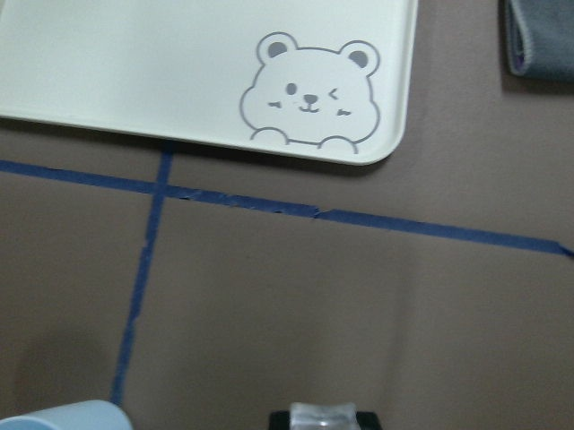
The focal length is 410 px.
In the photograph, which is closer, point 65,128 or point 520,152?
point 520,152

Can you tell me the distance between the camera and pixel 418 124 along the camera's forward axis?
33.1 centimetres

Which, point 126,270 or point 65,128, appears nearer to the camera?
point 126,270

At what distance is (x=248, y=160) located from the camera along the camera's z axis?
0.335m

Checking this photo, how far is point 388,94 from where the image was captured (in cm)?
33.6

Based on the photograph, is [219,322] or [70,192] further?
[70,192]

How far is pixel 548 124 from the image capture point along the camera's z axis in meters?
0.324

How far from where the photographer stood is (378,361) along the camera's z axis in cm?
30.1

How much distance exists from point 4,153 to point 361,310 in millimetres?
322

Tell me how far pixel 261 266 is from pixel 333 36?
0.202m

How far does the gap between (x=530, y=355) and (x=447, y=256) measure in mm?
89

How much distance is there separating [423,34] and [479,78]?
2.30 inches

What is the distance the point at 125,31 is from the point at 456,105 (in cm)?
29.0

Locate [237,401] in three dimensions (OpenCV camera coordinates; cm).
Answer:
(-3.7, 13.7, 30.2)

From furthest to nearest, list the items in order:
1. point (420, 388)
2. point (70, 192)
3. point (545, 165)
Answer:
point (70, 192), point (545, 165), point (420, 388)

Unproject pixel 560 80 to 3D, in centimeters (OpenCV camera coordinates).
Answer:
(21.0, -10.3, 31.8)

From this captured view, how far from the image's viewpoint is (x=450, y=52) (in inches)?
13.39

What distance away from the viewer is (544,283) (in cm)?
30.3

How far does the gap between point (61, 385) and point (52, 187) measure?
15.6 centimetres

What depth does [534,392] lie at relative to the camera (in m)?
0.290

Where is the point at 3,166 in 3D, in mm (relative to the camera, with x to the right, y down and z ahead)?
(-240, -40, 348)

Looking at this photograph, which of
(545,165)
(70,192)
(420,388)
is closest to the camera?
(420,388)

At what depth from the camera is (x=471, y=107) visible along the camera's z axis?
33.0cm
